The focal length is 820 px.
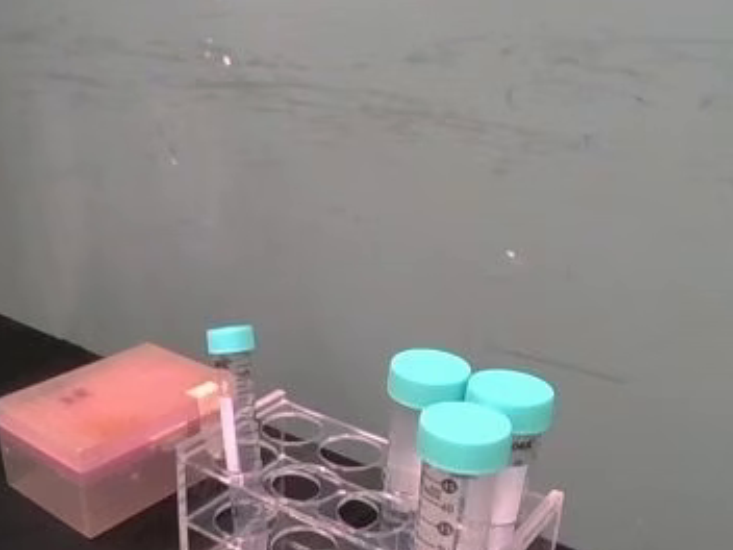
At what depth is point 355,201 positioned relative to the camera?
2.655ft

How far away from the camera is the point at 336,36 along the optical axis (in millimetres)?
773

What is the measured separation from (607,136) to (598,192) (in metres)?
0.044

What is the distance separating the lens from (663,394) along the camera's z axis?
690 mm

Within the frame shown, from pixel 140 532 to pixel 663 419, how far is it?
0.456 m

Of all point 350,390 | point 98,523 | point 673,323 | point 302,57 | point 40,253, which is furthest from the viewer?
point 40,253

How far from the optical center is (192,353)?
1.013m

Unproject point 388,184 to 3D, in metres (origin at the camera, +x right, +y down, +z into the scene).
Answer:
(0.019, -0.083, 0.784)

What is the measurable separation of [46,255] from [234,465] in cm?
86.2

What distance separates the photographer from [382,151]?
0.777 metres

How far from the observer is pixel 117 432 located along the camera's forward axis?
41.7cm

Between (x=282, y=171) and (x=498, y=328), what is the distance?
0.898 feet

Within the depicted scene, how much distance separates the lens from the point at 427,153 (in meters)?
0.752

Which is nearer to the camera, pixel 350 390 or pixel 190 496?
pixel 190 496

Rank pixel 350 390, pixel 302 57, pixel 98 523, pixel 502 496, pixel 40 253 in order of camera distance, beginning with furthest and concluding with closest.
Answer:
pixel 40 253 → pixel 350 390 → pixel 302 57 → pixel 98 523 → pixel 502 496

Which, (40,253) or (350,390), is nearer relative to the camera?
(350,390)

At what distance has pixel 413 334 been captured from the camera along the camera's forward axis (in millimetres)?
813

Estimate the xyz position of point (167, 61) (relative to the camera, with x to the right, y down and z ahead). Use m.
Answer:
(-0.218, -0.232, 0.899)

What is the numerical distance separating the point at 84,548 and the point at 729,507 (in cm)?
52.4

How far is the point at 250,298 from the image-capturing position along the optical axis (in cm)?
92.9

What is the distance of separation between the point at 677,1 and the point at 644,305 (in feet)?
0.737

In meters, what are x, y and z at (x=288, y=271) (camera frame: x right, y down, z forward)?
(-0.085, -0.003, 0.885)

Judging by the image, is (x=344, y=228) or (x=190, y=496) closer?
(x=190, y=496)
